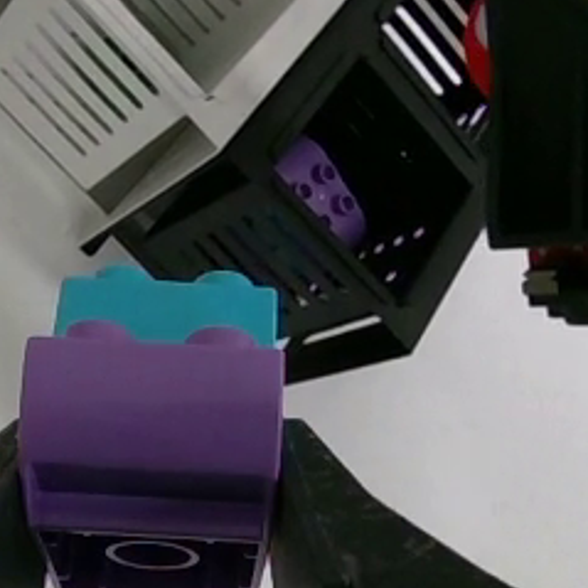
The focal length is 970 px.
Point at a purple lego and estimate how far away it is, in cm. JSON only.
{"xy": [148, 441], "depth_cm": 11.9}
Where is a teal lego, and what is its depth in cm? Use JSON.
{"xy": [161, 308], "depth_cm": 13.7}
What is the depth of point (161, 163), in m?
0.403
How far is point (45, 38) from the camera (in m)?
0.369
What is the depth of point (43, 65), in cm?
38.3
